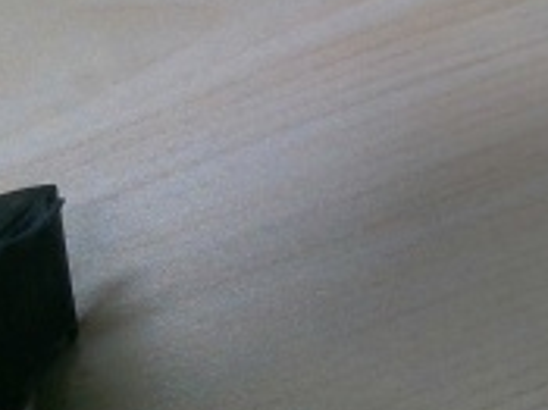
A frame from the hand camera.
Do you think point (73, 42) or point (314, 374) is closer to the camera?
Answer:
point (314, 374)
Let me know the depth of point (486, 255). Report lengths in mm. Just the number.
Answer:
104
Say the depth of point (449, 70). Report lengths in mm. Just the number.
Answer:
118
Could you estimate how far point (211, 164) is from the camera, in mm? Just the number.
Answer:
115
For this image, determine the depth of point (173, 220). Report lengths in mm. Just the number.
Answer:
111
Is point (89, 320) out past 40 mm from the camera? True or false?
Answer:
true
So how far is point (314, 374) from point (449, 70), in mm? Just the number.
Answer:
57
